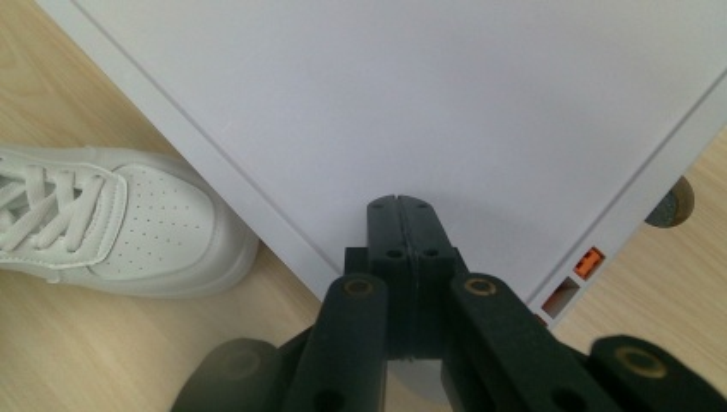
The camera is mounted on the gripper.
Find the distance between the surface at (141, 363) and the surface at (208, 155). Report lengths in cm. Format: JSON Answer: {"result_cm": 22.9}
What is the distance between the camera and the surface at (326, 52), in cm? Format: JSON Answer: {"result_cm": 12.9}
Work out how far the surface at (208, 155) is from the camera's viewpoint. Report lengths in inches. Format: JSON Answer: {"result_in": 4.7}
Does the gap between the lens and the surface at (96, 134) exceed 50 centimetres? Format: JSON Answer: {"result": false}
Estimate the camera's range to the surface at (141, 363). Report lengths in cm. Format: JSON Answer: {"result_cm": 27.0}
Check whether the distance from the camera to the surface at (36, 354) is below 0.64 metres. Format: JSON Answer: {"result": true}
